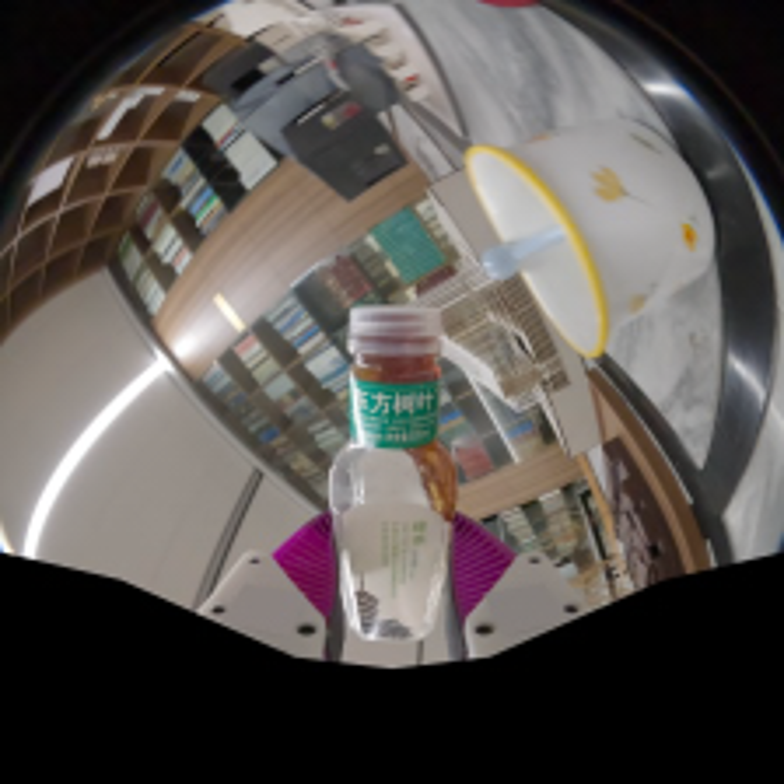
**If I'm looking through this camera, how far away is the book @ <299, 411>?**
251.3 centimetres.

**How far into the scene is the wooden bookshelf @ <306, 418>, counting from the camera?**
254.4 centimetres.

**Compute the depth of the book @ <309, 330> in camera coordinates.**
211.5 centimetres.

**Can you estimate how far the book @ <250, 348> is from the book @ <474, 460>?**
213.6 centimetres.

